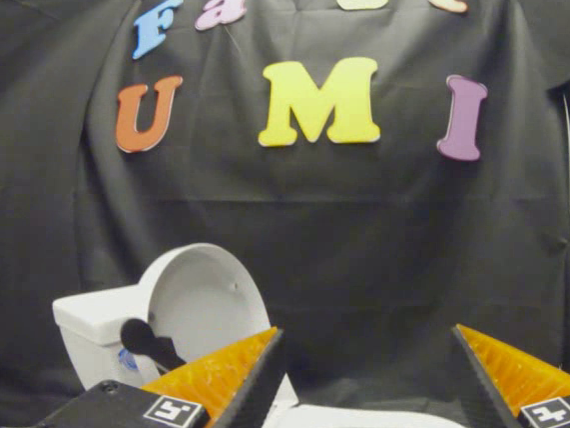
estimated depth of point (x=243, y=243) ... 107.4 centimetres.
point (x=545, y=41)-point (x=186, y=85) closer to camera ... Point (x=545, y=41).
point (x=200, y=214) depth (from camera) ... 109.3 centimetres.
point (x=476, y=127) depth estimate ... 84.9 centimetres.
camera-to-point (x=292, y=16) distance ... 98.6 centimetres.
point (x=299, y=349) range from camera ... 107.9 centimetres.
